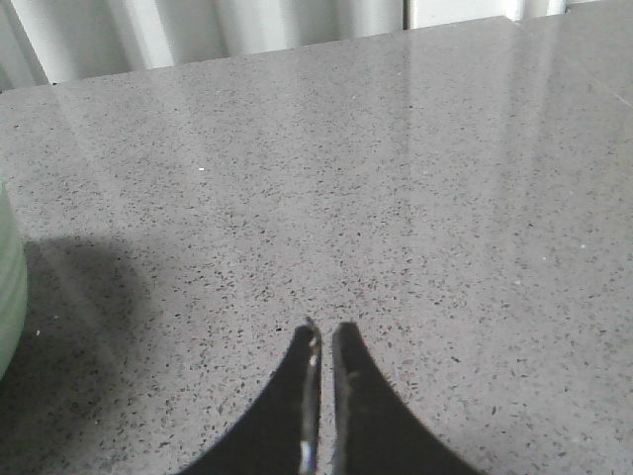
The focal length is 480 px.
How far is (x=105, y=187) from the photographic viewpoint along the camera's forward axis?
0.39 m

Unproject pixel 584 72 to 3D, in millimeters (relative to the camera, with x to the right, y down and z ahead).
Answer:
(246, -144, 455)

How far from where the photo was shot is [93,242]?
1.091 feet

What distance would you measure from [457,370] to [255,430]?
0.17m

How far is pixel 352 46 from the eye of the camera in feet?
1.91

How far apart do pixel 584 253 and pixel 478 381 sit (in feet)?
0.36

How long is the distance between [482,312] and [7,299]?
0.22 metres

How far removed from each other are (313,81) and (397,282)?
30.5cm

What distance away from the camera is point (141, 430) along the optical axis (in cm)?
21.9

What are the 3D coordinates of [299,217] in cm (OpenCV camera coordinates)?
(-1.4, -0.7, 33.0)

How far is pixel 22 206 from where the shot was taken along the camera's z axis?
37.9 cm

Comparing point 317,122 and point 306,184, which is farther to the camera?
point 317,122

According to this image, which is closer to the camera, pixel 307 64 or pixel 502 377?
pixel 502 377

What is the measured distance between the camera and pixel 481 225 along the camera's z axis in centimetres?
30.3

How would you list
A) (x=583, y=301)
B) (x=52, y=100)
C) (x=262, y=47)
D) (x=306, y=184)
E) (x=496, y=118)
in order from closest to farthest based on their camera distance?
(x=583, y=301) → (x=306, y=184) → (x=496, y=118) → (x=52, y=100) → (x=262, y=47)

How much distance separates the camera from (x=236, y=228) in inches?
12.94

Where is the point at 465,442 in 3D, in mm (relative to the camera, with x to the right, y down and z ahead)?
(59, 88, 200)

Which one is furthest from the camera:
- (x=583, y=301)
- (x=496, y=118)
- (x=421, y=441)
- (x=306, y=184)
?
(x=496, y=118)

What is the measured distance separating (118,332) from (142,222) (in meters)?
0.10

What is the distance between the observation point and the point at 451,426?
0.21 metres

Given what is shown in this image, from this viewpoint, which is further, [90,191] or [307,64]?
[307,64]

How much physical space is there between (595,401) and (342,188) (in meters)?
0.20

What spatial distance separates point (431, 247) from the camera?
29.2cm
